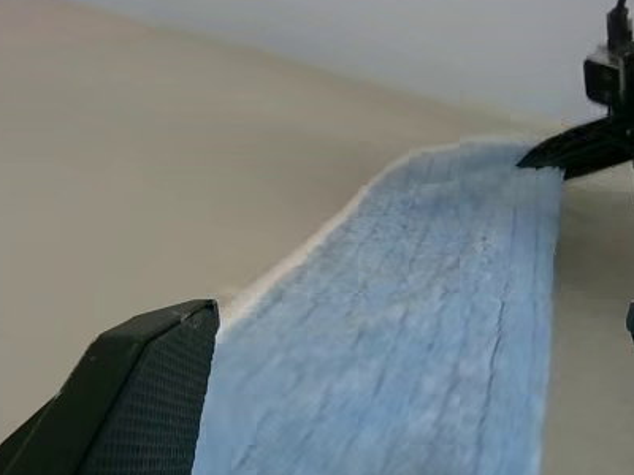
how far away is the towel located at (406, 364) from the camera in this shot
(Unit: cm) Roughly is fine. 21
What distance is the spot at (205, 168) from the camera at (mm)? 357
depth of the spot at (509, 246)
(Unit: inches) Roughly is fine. 13
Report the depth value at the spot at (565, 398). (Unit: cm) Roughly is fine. 21
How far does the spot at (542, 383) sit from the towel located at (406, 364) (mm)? 51
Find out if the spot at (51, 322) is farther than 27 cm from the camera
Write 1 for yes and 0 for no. 0
